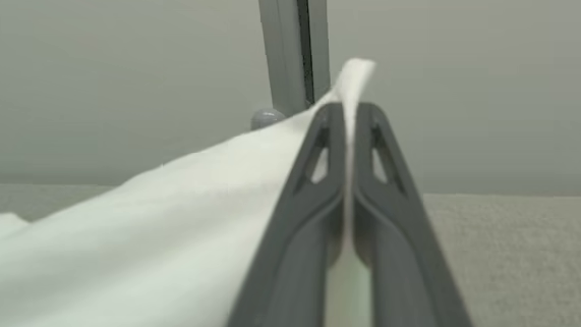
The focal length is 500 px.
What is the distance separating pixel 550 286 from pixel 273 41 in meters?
0.359

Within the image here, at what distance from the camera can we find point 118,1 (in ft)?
1.642

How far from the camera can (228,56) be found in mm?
518

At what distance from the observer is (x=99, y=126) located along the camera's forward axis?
0.599m

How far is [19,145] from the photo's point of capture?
2.089 ft

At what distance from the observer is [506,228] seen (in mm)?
258

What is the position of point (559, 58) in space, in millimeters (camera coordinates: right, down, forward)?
(265, -102, 457)

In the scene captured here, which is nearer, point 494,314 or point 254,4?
point 494,314

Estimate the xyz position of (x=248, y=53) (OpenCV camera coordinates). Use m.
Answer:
(-0.043, -0.114, 0.513)

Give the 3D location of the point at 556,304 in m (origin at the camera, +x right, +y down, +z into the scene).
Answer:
(0.114, 0.061, 0.212)

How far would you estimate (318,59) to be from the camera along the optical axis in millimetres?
511

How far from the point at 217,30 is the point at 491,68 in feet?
0.922

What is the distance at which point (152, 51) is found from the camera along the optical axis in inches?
20.83

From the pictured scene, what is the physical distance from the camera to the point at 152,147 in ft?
1.988

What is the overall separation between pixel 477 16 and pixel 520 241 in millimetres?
277

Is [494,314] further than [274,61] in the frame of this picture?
No

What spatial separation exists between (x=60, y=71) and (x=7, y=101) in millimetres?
85

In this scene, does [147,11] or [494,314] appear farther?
[147,11]

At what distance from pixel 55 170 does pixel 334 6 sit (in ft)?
1.325

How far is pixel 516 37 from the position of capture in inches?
17.84

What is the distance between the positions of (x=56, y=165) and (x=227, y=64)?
268 millimetres
